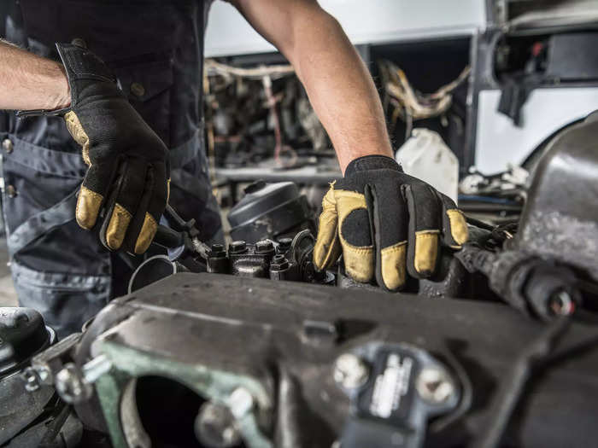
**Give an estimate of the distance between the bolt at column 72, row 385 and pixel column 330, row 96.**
Approximately 46.7cm

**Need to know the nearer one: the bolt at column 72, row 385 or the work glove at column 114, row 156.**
The bolt

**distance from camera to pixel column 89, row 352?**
Approximately 47.2cm

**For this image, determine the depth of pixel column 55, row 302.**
Approximately 86.9cm

